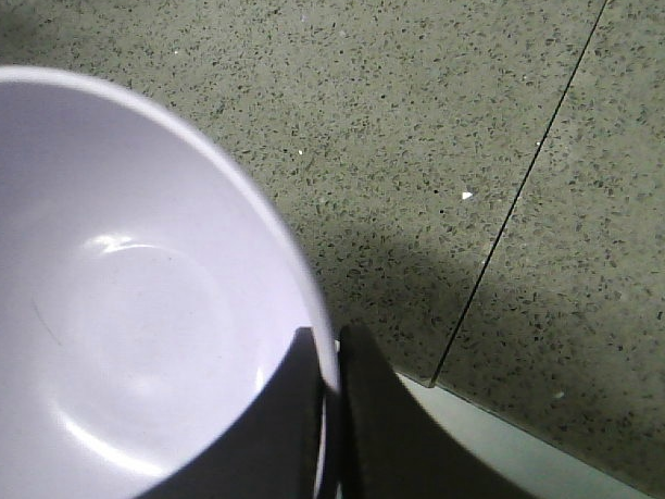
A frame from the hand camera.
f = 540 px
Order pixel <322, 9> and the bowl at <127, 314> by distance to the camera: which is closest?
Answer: The bowl at <127, 314>
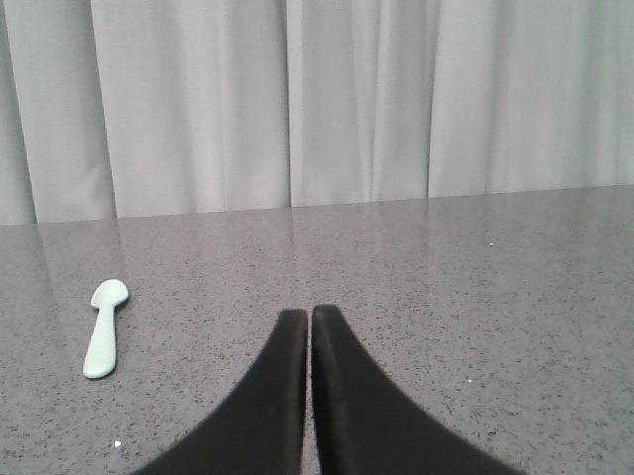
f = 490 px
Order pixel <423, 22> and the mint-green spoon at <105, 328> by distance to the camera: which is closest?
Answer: The mint-green spoon at <105, 328>
